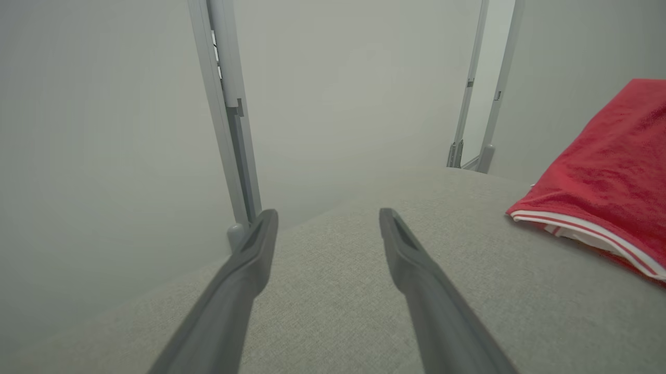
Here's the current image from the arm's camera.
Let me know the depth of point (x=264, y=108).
Approx. 0.540 meters
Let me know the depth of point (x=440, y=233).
Approx. 0.324 meters
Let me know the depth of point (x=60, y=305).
Approx. 0.391 meters
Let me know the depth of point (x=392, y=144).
Approx. 0.888 meters
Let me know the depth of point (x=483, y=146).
Approx. 1.025 meters
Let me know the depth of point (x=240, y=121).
Approx. 0.519 meters
